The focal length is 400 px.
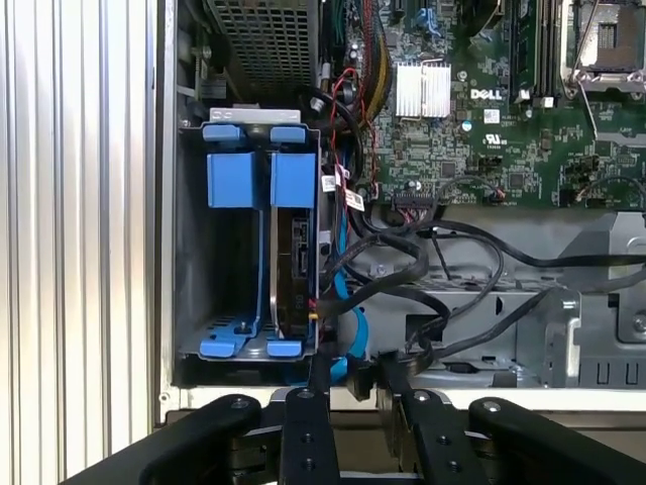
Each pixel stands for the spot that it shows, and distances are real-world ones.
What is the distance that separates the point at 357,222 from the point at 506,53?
188mm

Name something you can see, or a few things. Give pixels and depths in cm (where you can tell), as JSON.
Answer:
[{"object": "blue disk wire", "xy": [342, 288]}, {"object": "perforated cage", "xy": [263, 41], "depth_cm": 22.7}, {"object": "motherboard", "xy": [454, 132], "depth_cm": 33.1}]

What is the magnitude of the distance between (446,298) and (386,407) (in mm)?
141

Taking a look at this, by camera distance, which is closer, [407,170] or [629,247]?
[629,247]

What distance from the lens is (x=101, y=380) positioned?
337 millimetres

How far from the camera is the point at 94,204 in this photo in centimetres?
33.5

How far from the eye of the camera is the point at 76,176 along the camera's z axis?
33.4cm

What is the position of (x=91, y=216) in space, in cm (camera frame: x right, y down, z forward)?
(-19.5, -2.6, 33.5)

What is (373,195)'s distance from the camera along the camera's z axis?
0.32m

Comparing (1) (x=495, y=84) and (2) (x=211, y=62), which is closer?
(2) (x=211, y=62)

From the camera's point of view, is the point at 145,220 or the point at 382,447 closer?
the point at 382,447

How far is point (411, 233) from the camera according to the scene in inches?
12.83

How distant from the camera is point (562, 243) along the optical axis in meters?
0.35

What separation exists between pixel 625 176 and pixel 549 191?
0.207 ft

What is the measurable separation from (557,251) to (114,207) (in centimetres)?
38.5

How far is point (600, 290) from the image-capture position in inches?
8.75

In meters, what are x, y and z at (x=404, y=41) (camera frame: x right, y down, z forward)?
(0.067, -0.169, 0.326)

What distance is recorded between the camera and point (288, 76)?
0.900 feet
